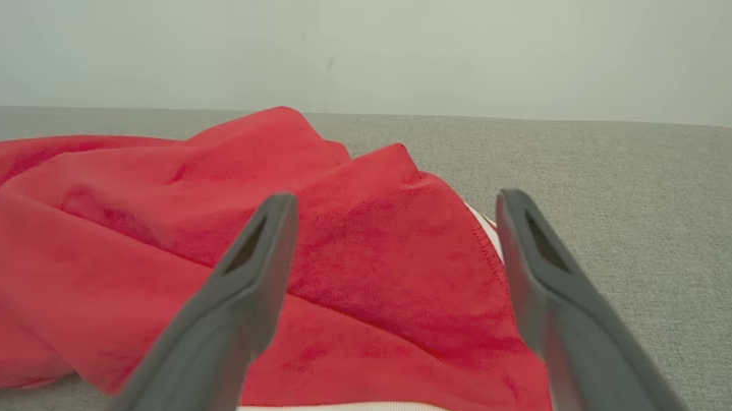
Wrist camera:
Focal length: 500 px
Which one is closer to the lens, pixel (x=151, y=280) or pixel (x=545, y=258), in this image?
Answer:
Should be pixel (x=545, y=258).
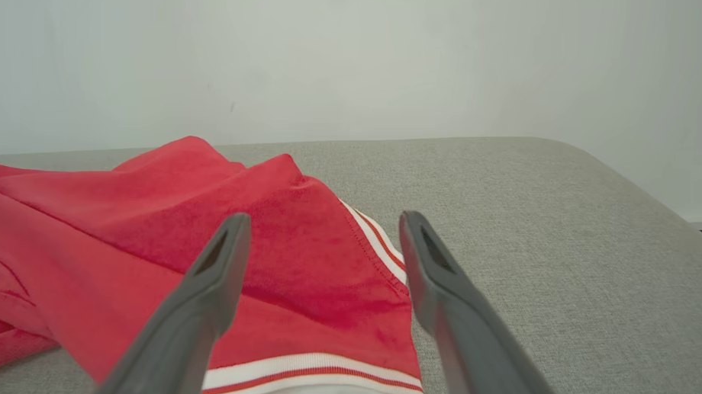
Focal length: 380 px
Which one is closer to the lens, pixel (x=310, y=276) or pixel (x=156, y=379), in this image?
Answer:
Should be pixel (x=156, y=379).
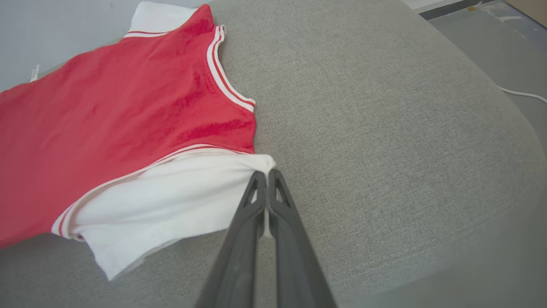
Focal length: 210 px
Which one is closer to the lens, pixel (x=438, y=87) or pixel (x=414, y=259), in this image?
Answer:
Should be pixel (x=414, y=259).
